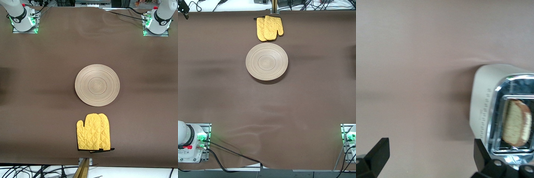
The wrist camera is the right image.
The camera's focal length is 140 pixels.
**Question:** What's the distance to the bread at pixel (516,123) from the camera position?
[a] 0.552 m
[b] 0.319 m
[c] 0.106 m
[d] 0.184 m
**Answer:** b

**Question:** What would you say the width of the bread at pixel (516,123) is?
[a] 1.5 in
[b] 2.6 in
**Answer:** b

